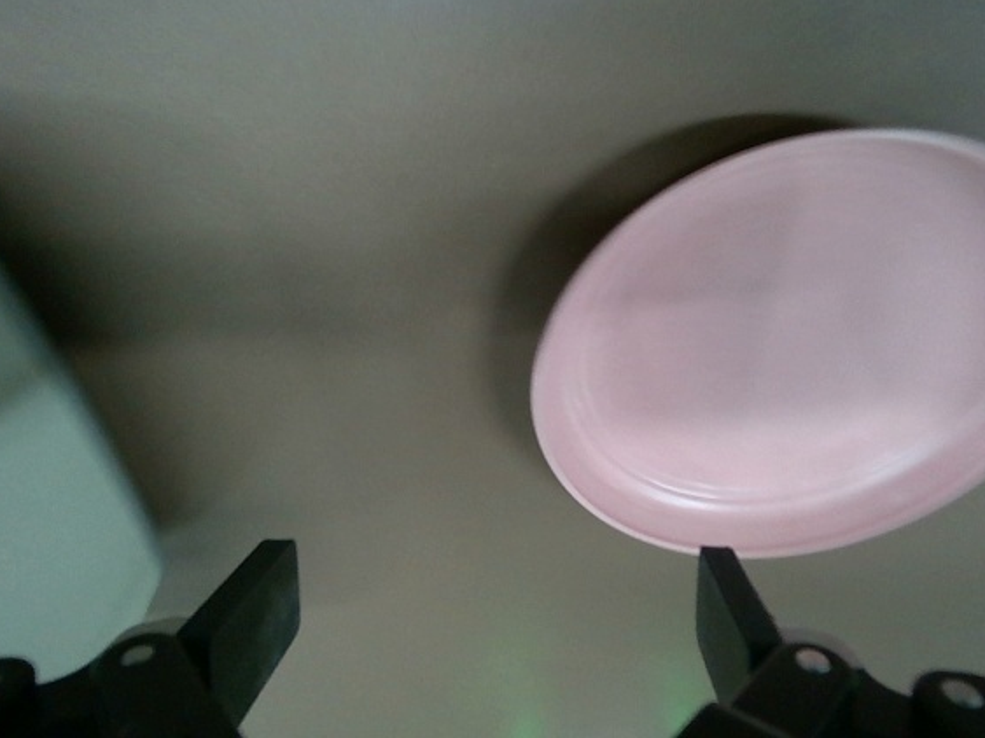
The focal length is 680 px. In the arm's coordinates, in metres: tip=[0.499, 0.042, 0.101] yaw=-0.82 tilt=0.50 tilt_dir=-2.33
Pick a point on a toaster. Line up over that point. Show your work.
Toaster: at (48, 494)
Spot straight below the gripper: (502, 319)
Error right in the picture ≈ -0.158 m
Error up in the picture ≈ -0.032 m
Picture right, in the arm's axes = (cos(yaw), sin(yaw)) = (cos(-0.82), sin(-0.82)) = (0.682, -0.731)
Picture up, in the arm's axes = (-sin(yaw), cos(yaw)) = (0.731, 0.682)
Move = error right · picture right + error up · picture up = -0.158 · (0.682, -0.731) + (-0.032) · (0.731, 0.682) = (-0.131, 0.094) m
New position = tip + move = (0.499, 0.042) + (-0.131, 0.094) = (0.368, 0.136) m
Distance to move = √((-0.131)² + 0.094²) = 0.161 m
Lined up before the move (within 0.02 m)? 0.161 ≥ 0.02, so no
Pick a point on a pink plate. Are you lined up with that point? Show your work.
Pink plate: at (817, 345)
Spot straight below the gripper: (502, 319)
Error right in the picture ≈ 0.125 m
Error up in the picture ≈ -0.014 m
Picture right, in the arm's axes = (cos(yaw), sin(yaw)) = (cos(-0.82), sin(-0.82)) = (0.682, -0.731)
Picture up, in the arm's axes = (-sin(yaw), cos(yaw)) = (0.731, 0.682)
Move = error right · picture right + error up · picture up = 0.125 · (0.682, -0.731) + (-0.014) · (0.731, 0.682) = (0.075, -0.101) m
New position = tip + move = (0.499, 0.042) + (0.075, -0.101) = (0.574, -0.059) m
Distance to move = √(0.075² + (-0.101)²) = 0.126 m
Lined up (within 0.02 m)? 0.126 ≥ 0.02, so no
